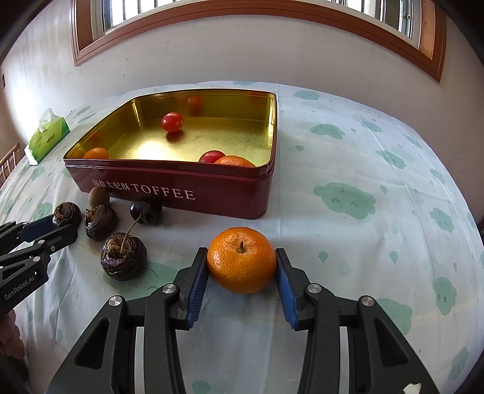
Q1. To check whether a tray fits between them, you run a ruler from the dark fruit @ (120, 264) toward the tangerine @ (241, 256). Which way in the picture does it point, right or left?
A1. right

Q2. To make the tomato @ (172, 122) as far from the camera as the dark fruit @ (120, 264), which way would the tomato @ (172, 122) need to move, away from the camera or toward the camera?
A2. toward the camera

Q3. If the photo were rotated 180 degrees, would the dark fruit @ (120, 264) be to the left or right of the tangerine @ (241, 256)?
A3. right

